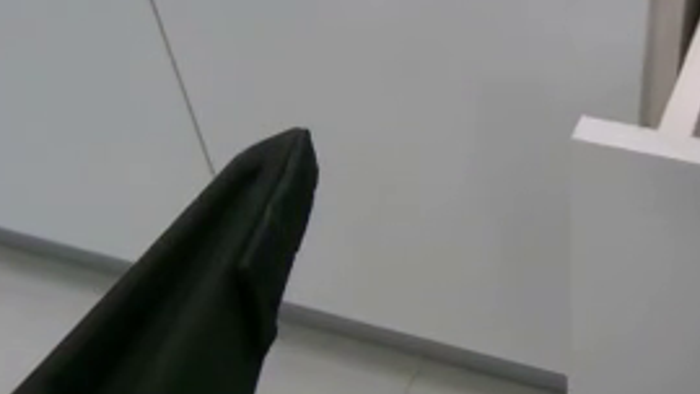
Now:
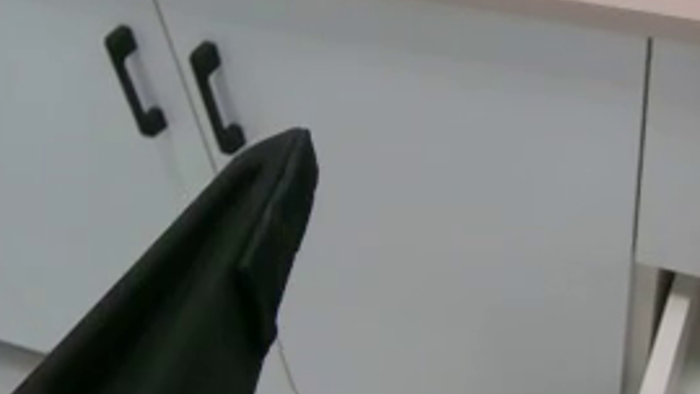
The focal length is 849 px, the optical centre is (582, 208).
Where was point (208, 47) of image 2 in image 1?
out of view
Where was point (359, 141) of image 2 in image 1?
out of view
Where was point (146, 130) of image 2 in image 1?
out of view
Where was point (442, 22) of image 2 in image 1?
out of view
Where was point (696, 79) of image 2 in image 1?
out of view
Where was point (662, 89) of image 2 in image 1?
out of view
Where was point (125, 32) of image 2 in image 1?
out of view
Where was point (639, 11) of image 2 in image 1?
out of view
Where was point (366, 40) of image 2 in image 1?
out of view
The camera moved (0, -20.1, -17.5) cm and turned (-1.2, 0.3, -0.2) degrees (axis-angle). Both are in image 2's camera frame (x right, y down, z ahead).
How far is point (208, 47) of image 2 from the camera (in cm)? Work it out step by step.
In image 1: out of view, so can't triangulate
Estimated depth: about 64.3 cm
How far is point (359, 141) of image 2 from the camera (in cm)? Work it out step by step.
In image 1: out of view, so can't triangulate
Estimated depth: about 67.3 cm
